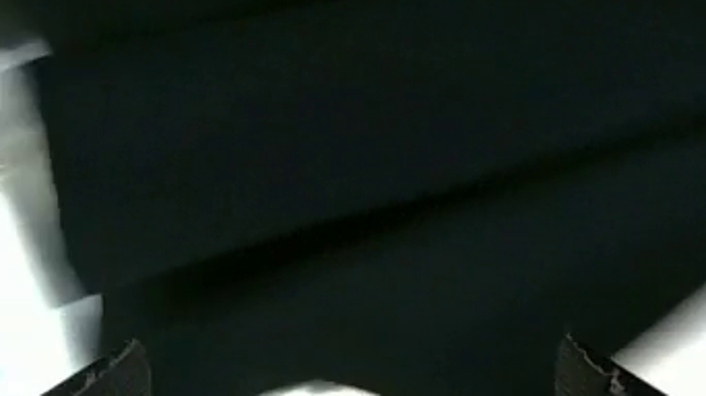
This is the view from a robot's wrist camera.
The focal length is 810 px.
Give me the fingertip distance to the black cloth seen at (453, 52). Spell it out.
eleven centimetres

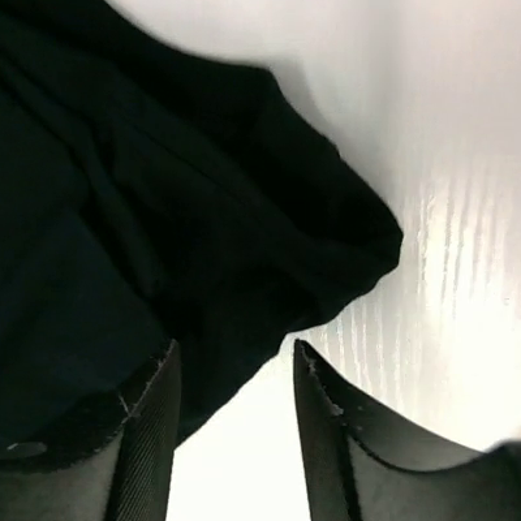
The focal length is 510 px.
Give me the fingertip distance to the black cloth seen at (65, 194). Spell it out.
nine centimetres

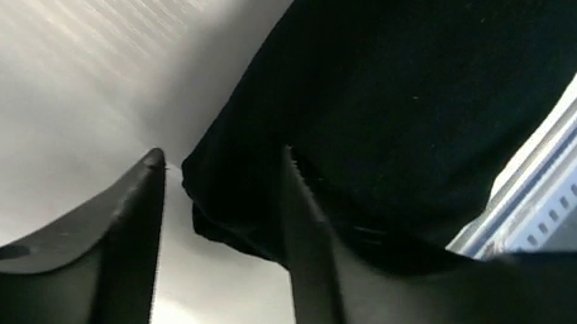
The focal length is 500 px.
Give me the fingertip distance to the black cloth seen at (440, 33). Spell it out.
eight centimetres

